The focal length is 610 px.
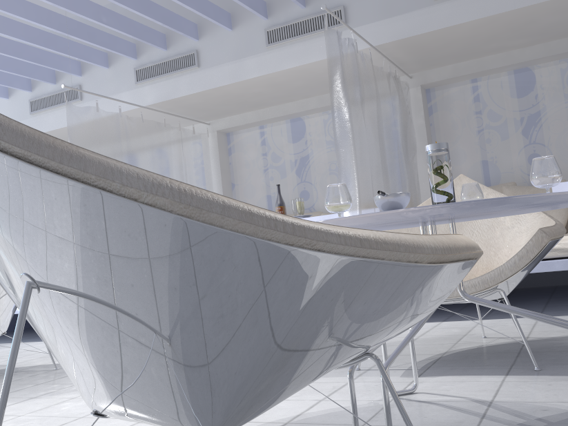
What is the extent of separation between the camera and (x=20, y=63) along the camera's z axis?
5833 millimetres

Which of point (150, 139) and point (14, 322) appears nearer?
point (150, 139)

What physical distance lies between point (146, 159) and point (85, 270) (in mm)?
4813

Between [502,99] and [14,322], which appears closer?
[502,99]

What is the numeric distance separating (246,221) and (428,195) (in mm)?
4948

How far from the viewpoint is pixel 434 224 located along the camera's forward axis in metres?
1.64

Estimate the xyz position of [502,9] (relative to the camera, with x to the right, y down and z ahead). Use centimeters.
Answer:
(153, -142, 429)

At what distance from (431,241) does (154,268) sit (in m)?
0.40

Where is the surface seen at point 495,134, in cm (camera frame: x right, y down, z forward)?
(188, -69, 544)

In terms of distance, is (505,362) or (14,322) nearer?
(505,362)

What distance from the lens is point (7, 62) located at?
5.71m

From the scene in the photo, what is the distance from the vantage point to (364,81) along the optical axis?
4.33 m

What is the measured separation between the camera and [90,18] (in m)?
4.74

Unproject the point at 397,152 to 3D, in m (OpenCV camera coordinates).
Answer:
(0.88, -0.47, 4.74)

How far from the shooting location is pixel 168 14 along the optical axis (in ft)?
16.6

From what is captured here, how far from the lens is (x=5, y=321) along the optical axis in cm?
330

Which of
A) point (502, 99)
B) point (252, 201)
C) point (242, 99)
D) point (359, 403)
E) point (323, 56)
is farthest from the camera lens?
point (252, 201)

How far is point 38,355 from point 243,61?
2.84 meters

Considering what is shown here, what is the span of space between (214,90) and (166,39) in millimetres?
699

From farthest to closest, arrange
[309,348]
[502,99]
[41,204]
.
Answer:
[502,99], [309,348], [41,204]

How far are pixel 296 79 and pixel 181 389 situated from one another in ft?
15.4

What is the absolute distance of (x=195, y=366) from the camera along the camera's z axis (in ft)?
2.77

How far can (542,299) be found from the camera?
4.09 meters
